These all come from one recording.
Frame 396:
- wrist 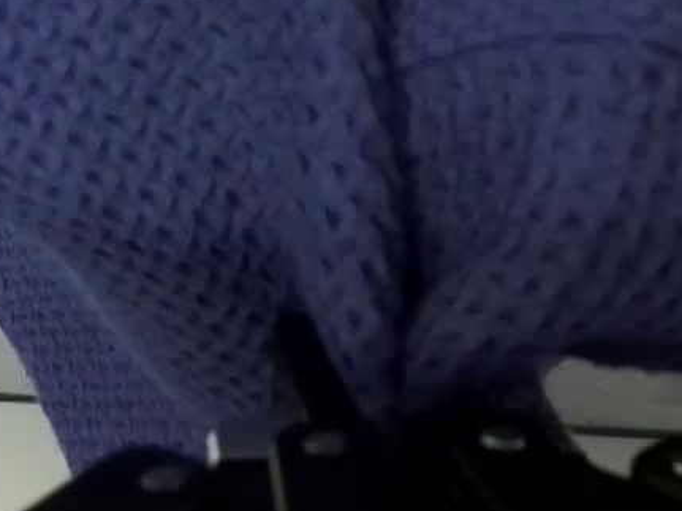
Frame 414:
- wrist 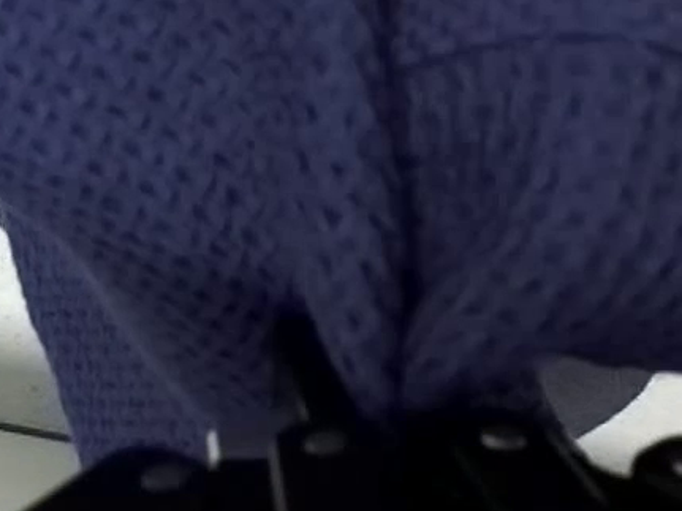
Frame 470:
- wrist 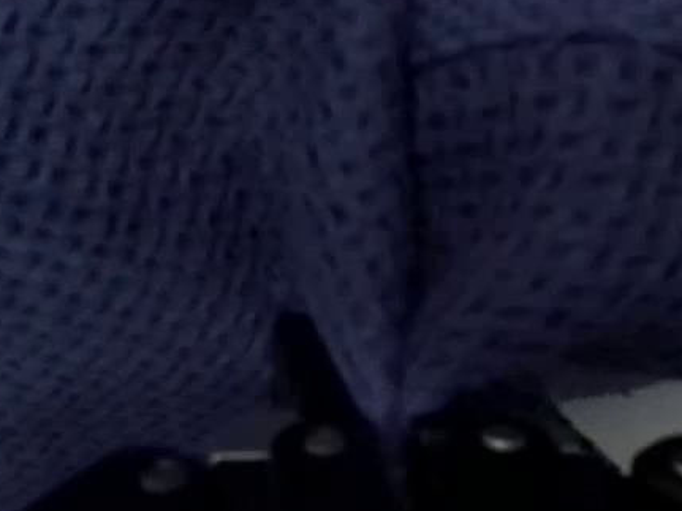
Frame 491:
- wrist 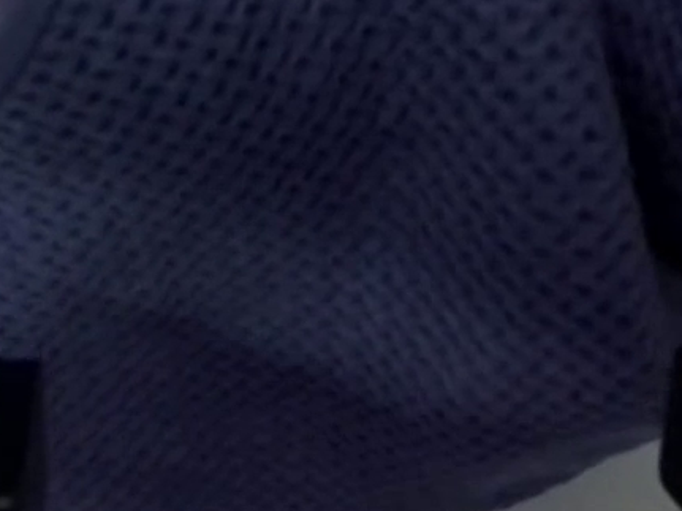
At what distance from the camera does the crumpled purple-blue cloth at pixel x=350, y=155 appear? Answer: 19.0 cm
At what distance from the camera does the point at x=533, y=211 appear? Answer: 18.8 cm
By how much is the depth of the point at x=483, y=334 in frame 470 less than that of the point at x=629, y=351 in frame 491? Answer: 5.8 cm
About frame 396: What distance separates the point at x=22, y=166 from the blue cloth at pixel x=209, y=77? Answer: 2.6 cm
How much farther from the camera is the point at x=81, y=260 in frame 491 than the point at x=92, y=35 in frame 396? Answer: 5.4 cm
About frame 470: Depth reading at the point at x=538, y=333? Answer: 14.2 cm
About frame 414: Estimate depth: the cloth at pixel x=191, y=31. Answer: 14.1 cm
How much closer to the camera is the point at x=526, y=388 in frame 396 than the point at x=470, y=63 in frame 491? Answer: 3.2 cm
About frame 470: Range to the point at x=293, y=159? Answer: 14.6 cm
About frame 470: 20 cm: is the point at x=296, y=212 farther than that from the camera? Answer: No
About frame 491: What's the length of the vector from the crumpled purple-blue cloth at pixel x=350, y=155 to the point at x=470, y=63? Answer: 2.5 cm
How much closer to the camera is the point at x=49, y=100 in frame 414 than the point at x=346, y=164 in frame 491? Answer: 5.1 cm
